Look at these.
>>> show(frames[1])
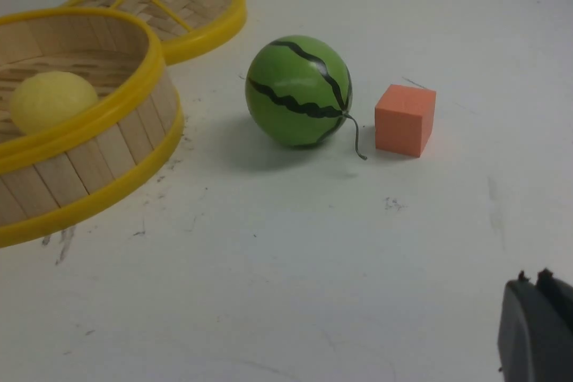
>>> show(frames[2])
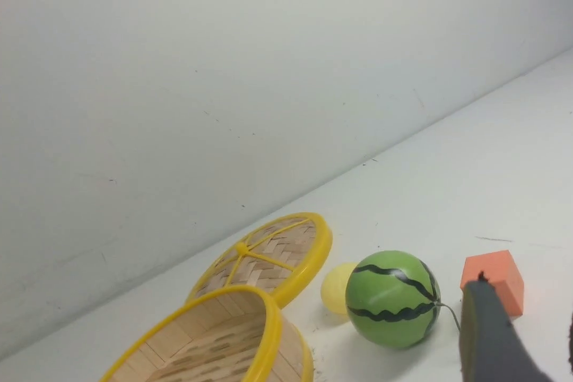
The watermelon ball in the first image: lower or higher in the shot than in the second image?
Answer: Higher
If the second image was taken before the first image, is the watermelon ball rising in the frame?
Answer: Yes
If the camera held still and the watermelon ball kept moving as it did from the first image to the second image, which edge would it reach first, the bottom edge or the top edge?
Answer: The bottom edge
